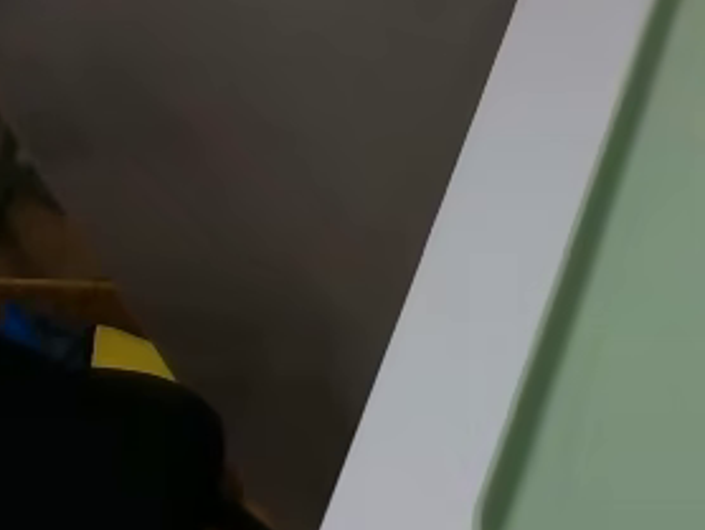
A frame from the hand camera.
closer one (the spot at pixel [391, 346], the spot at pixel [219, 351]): the spot at pixel [391, 346]
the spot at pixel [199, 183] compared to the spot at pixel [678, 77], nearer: the spot at pixel [678, 77]
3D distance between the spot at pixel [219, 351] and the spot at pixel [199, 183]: 18.1 centimetres
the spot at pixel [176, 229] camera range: 96.0 centimetres
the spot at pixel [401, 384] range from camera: 47.8 centimetres
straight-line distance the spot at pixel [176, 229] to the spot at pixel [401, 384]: 50.1 centimetres
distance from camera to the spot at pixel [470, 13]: 74.1 centimetres
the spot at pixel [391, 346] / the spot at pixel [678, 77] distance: 13.8 centimetres
